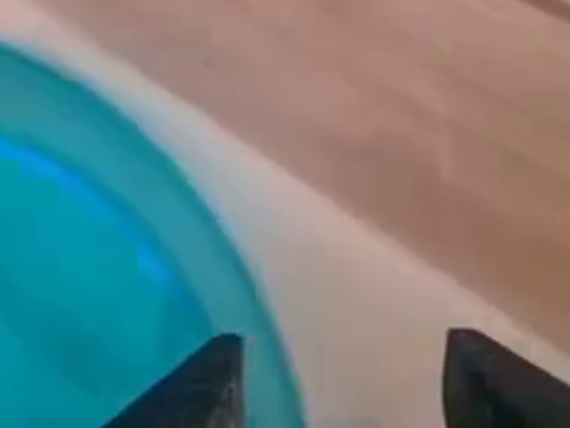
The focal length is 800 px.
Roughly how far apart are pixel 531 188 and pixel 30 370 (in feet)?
0.308

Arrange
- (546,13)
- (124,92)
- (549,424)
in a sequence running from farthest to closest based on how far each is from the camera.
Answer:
(124,92) → (546,13) → (549,424)

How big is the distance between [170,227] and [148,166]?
1.1 cm

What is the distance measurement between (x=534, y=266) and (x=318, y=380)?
3.9 centimetres

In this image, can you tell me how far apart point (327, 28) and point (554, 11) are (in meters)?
0.035

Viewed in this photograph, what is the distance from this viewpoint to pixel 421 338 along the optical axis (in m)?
0.128

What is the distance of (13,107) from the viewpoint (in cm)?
14.6

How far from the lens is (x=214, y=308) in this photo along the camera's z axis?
13.8 centimetres

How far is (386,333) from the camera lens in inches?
5.09

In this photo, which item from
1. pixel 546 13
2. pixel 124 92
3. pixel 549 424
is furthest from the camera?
pixel 124 92

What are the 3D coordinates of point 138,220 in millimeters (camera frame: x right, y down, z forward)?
(-26, 1, 141)

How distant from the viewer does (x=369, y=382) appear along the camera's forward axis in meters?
0.130

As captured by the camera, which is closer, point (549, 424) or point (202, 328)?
point (549, 424)

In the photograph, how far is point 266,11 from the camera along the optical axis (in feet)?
0.434

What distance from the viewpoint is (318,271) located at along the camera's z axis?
132 millimetres

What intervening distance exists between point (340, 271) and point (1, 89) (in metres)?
0.071

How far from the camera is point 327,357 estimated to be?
0.132 m

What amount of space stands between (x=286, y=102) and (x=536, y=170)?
41mm

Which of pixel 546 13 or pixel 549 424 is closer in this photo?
pixel 549 424

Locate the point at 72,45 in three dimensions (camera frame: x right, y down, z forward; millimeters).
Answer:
(-38, -30, 143)

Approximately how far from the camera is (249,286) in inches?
5.34

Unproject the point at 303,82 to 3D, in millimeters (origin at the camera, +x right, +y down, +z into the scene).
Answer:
(3, -21, 131)
